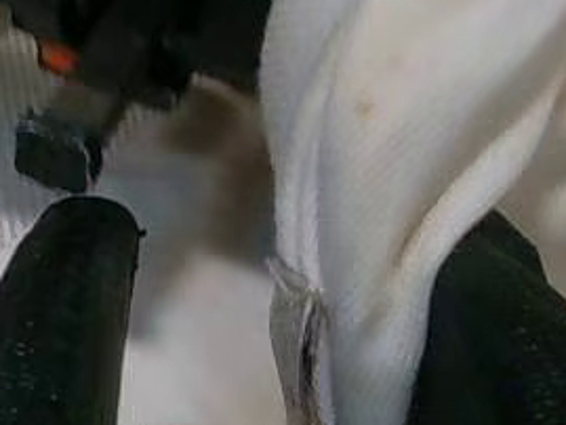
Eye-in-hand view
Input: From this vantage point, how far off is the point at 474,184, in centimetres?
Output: 8.2 centimetres.
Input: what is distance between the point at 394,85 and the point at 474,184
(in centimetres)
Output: 1.2 centimetres.
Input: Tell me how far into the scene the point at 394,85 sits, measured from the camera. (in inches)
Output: 3.2 inches.
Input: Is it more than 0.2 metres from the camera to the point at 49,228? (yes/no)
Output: No.
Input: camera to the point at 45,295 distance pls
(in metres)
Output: 0.074 metres.
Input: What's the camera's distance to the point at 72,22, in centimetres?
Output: 12.8 centimetres.
